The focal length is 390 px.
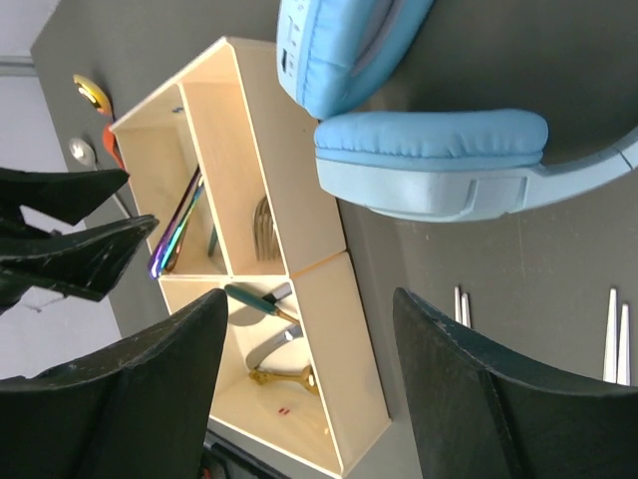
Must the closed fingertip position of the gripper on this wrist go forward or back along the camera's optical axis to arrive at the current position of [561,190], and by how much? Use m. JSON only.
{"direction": "forward", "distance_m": 0.022}

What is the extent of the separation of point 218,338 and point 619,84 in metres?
0.216

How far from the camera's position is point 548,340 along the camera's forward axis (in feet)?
0.794

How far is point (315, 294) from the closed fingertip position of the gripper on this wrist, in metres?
0.146

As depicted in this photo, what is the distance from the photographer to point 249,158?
1.159 feet

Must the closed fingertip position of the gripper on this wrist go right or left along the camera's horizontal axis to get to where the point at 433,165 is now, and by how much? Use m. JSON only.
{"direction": "right", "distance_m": 0.052}

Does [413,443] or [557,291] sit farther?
[413,443]

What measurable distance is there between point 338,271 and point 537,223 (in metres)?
0.147

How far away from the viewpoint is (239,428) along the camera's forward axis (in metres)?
0.394

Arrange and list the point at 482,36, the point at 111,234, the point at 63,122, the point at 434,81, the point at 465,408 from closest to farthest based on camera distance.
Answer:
the point at 465,408, the point at 482,36, the point at 434,81, the point at 111,234, the point at 63,122

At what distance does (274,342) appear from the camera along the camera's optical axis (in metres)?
0.434

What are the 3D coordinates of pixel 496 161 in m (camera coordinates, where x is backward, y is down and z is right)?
(-0.165, -0.035, 0.076)

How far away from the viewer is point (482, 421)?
70 millimetres

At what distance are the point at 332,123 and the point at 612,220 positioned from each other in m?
0.156

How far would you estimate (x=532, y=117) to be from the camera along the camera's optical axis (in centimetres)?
17.2

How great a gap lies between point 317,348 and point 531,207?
6.97 inches

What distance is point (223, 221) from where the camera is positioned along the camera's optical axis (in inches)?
12.90

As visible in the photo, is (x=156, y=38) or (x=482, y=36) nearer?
(x=482, y=36)

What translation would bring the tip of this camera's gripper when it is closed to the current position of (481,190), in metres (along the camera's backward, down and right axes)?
(-0.022, -0.043, 0.075)

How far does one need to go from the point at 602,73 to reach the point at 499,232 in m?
0.097

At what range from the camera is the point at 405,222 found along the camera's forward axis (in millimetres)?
288

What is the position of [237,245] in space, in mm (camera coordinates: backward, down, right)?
(-334, 3, -69)

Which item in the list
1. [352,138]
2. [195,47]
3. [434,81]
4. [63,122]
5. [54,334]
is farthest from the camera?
[54,334]

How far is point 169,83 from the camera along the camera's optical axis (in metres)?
0.305

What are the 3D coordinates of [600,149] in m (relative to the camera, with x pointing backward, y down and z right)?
(-0.198, -0.048, 0.145)

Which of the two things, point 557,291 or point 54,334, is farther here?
point 54,334

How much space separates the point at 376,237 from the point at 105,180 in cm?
26.1
